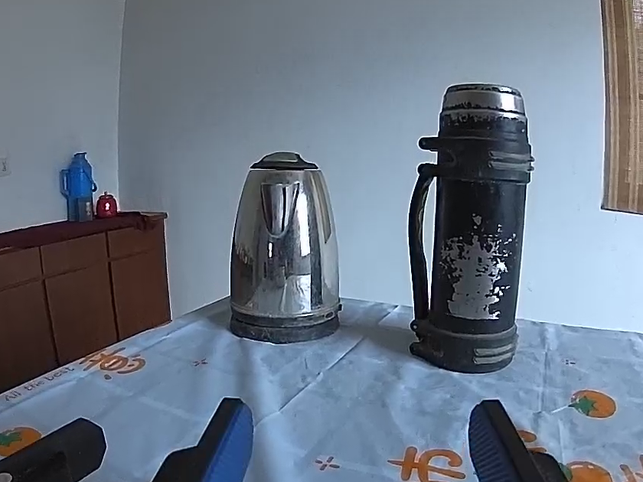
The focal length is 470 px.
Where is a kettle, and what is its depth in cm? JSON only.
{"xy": [282, 252], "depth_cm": 61.4}
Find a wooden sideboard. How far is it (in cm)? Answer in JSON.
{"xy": [1, 310], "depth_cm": 157.8}
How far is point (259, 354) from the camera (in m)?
0.573
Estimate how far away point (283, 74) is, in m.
1.978
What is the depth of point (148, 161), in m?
2.429
